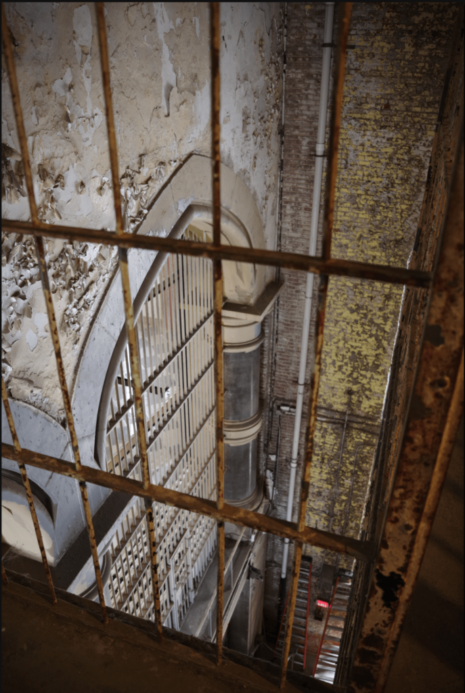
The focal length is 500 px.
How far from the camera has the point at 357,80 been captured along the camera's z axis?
507cm

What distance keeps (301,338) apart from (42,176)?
14.5ft

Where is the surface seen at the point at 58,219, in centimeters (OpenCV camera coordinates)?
(-81, -59, 233)

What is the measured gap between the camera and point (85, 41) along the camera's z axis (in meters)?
2.33

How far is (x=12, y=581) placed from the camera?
1672 mm

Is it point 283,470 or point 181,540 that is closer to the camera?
point 181,540

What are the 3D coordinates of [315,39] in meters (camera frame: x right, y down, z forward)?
(0.83, -3.07, 5.02)

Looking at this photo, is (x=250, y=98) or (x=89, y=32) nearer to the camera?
(x=89, y=32)

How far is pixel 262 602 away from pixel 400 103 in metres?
7.17

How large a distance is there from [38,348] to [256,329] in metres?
3.61

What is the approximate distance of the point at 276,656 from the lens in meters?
7.40

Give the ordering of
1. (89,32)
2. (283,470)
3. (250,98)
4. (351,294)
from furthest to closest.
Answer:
(283,470)
(351,294)
(250,98)
(89,32)

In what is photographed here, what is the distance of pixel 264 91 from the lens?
477 centimetres

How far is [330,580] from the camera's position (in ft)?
24.5

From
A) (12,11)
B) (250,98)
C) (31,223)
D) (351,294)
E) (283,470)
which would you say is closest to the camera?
(31,223)

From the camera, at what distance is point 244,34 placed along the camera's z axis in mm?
4164

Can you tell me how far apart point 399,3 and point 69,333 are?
14.7ft

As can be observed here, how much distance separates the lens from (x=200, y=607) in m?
5.50

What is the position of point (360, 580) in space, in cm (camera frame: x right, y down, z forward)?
(53, 97, 209)

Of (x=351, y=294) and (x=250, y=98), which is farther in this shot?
(x=351, y=294)

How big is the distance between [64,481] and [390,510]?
2.10m

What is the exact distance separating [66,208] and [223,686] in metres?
2.03

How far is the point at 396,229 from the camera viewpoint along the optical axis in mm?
5438
